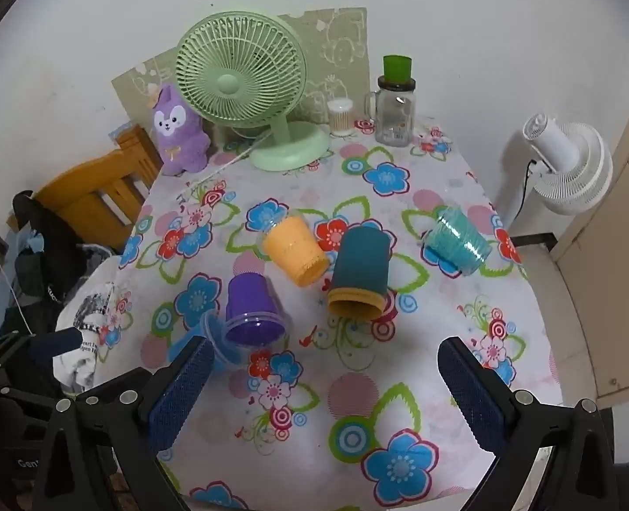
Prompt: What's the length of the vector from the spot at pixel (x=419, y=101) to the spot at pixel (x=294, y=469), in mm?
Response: That's roughly 751 mm.

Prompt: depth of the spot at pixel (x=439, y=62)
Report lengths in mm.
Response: Depth: 455 mm.

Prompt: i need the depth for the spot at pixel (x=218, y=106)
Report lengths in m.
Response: That's 0.360 m.

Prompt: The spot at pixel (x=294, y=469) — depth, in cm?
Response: Somewhere near 23.3 cm.

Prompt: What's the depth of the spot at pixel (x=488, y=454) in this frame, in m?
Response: Close to 0.198 m.

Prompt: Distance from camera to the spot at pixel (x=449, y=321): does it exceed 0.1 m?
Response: Yep.

